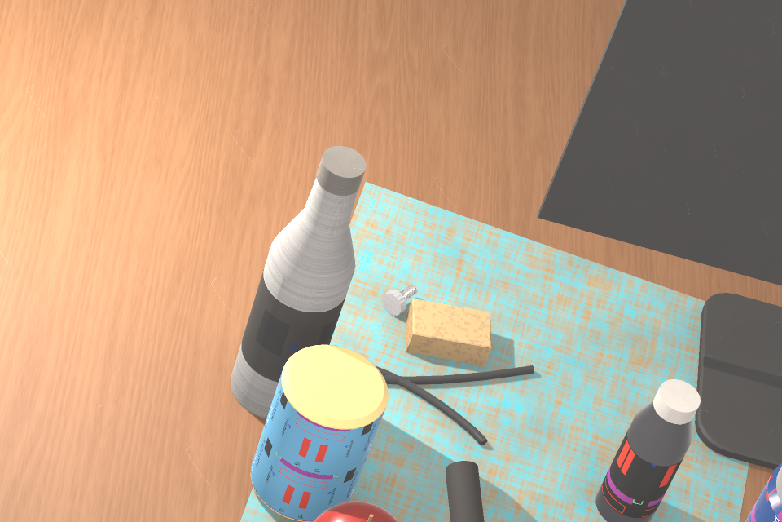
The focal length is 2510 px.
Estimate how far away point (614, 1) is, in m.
2.238
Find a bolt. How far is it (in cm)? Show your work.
Location: (397, 299)
Edges: (386, 310), (411, 284)
Size in pixels = sqrt((411 - 386)^2 + (310 - 284)^2) = 36 px
Actual size ≈ 2.9 cm
Depth = focal length * actual size / size in pixels = 2510 * 2.9 / 36 = 202.2 cm
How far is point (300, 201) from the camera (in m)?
1.961
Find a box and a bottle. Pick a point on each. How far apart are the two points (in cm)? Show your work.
Box: pixel (448, 332), depth ≈ 187.0 cm
Bottle: pixel (649, 455), depth ≈ 175.1 cm
Gap in the image plane ≈ 16.1 cm
Depth gap = 187.0 - 175.1 = 11.9 cm
Straight-line distance = sqrt(gap in the image plane^2 + depth gap^2) = sqrt(16.1^2 + 11.9^2) = 20.0 cm
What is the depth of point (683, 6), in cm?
170.0
